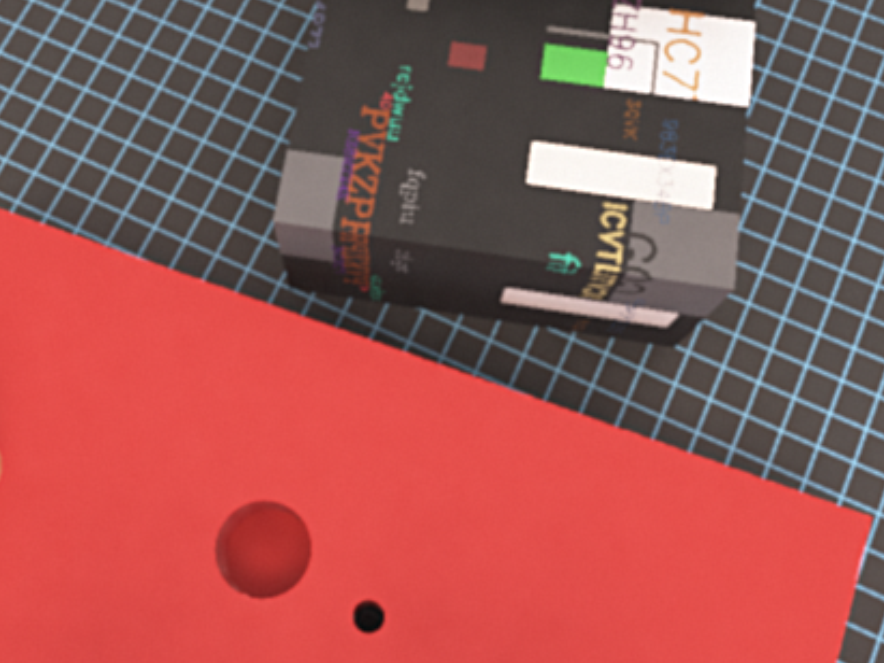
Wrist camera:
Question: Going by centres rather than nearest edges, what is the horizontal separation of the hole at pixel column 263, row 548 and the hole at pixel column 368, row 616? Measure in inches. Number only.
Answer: 0.9

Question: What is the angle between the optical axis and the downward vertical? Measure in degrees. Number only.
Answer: 17

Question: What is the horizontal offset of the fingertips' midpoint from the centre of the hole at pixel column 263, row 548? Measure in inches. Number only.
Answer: 1.1

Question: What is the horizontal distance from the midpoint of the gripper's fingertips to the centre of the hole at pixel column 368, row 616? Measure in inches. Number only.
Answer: 0.8

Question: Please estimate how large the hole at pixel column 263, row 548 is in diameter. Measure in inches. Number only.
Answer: 0.7

